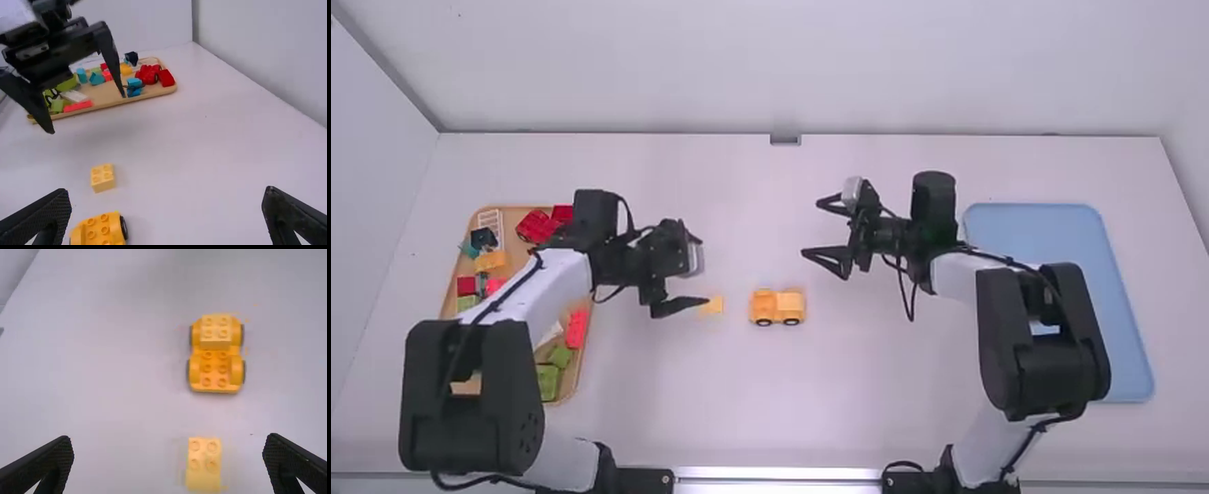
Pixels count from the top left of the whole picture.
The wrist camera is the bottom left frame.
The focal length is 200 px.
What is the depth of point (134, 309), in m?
0.31
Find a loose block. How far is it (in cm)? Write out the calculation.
Pixel: (203, 464)
Edges: (186, 464), (221, 465)
Span in the image = √((221 − 186)² + (465 − 464)²) = 35 px
Actual span ≈ 3.1 cm
Distance = focal length × actual span ÷ span in the image = 200 × 3.1 ÷ 35 = 17.7 cm
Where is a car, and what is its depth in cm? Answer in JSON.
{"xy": [216, 358], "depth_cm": 22.3}
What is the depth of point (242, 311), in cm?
26.7
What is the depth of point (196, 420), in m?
0.22
